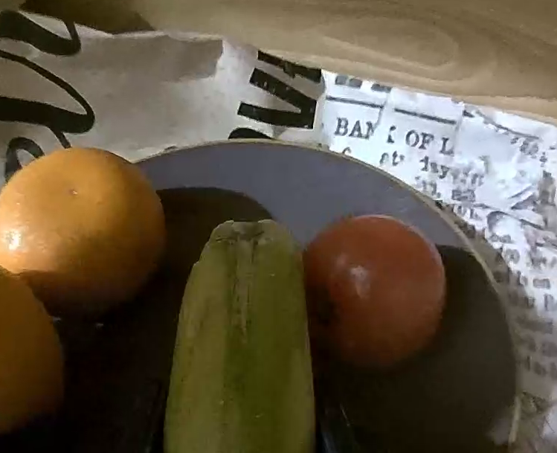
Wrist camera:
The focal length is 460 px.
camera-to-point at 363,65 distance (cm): 22.3
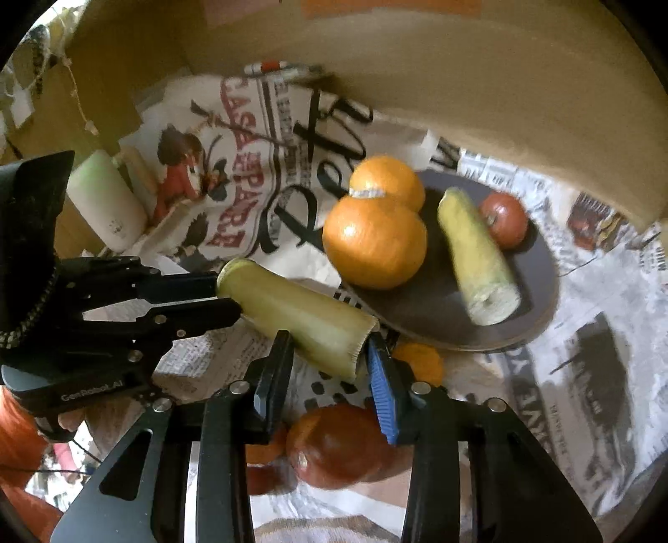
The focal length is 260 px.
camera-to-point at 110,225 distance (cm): 25.9
